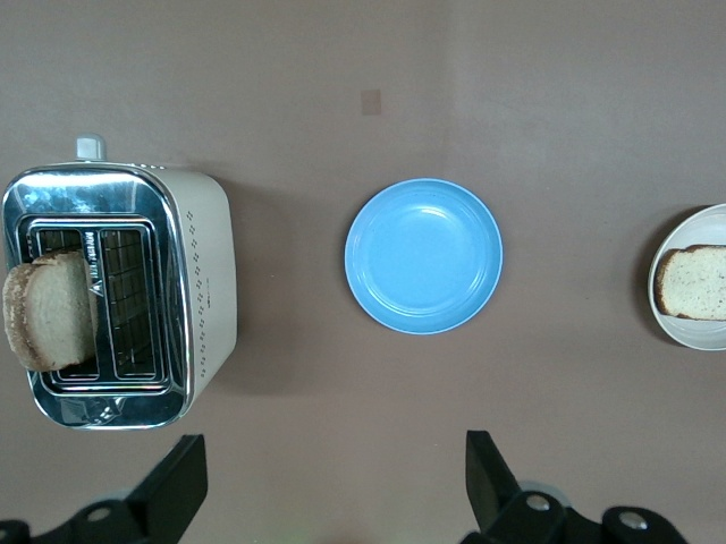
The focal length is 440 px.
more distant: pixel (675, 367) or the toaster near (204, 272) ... Pixel (675, 367)
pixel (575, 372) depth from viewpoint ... 0.613 metres
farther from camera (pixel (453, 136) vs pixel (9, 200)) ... Pixel (453, 136)
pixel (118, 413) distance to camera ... 0.415 metres
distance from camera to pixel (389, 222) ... 0.554 metres
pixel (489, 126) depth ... 0.544 metres
